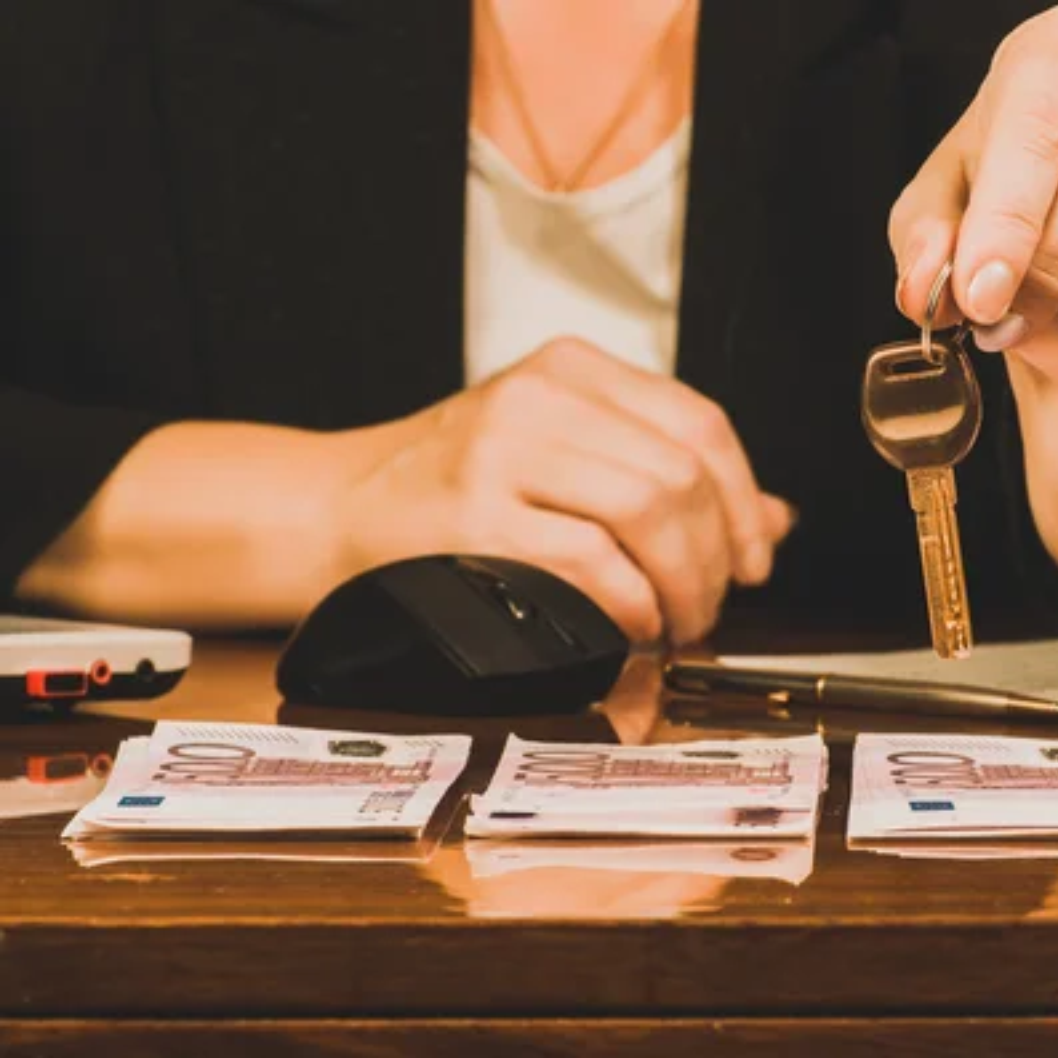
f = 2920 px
the ballpoint pen near (854, 694) depth (from camera):
87 centimetres.
nearer to lens (the car key near (928, 457) / point (273, 478)):
The car key near (928, 457).
closer one (point (75, 185), point (691, 688)):
Point (691, 688).
the black computer mouse near (454, 640) depth from viewpoint:
86 centimetres.
point (726, 209) observed depth:
127 centimetres.
